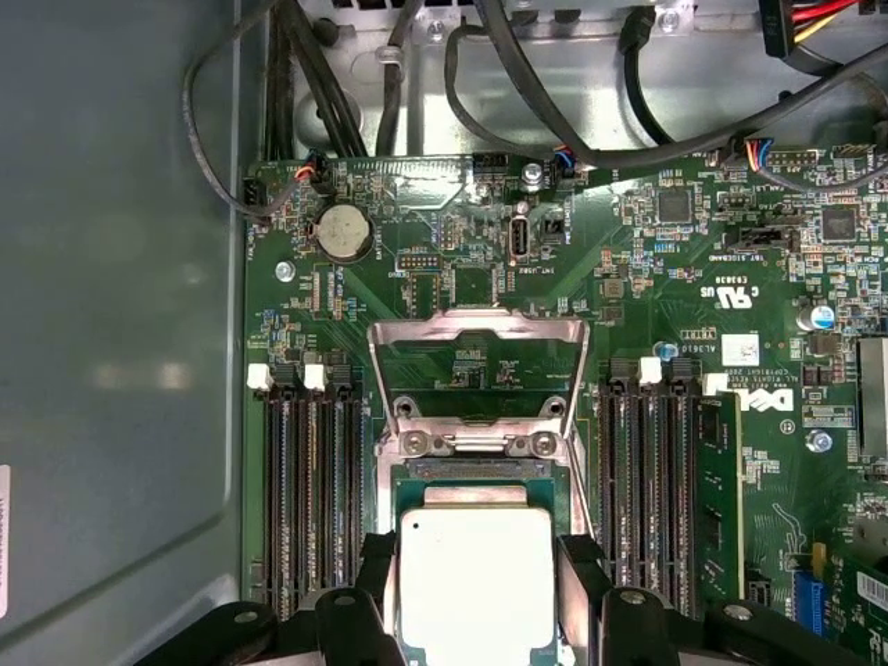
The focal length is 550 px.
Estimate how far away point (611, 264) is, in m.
0.202
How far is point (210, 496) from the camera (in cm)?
19.0
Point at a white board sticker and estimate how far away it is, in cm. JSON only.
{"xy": [736, 346], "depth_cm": 19.7}
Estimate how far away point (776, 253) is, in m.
0.198
